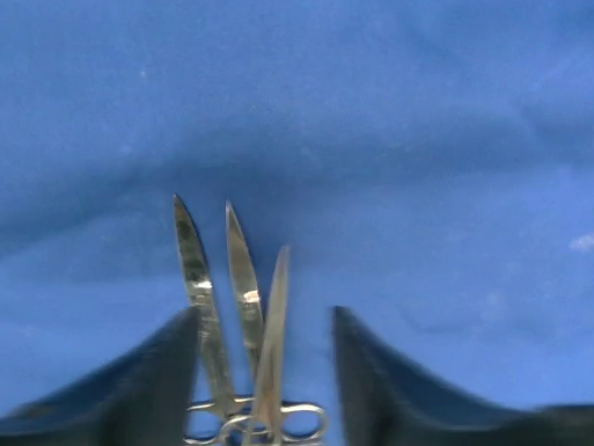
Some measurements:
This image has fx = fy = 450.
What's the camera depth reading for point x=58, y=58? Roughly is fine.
13 centimetres
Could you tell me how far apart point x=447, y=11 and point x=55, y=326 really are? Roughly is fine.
18 centimetres
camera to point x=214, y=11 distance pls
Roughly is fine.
13 centimetres
